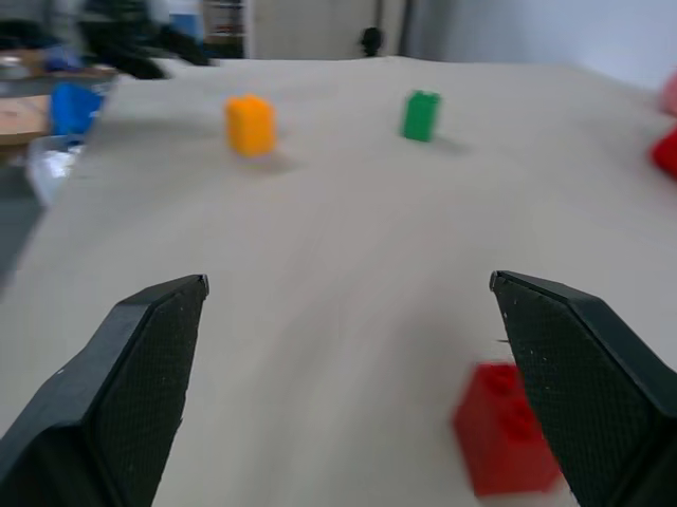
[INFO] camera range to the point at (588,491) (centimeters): 7
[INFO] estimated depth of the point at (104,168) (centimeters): 33
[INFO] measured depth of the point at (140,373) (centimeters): 7
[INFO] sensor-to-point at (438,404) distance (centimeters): 18
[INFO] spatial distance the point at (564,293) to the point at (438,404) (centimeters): 11
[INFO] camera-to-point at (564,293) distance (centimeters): 8
